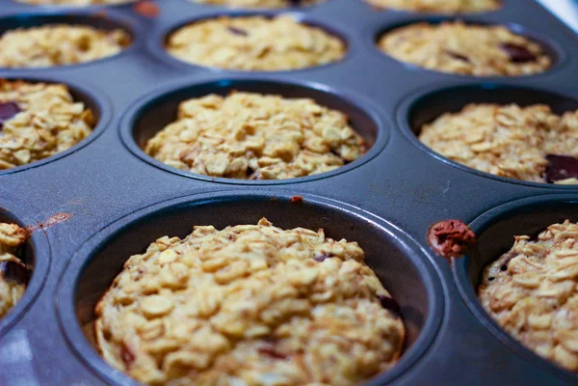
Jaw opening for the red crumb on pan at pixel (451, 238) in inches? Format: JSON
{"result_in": 0.4}
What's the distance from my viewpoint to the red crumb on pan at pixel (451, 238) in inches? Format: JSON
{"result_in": 7.9}
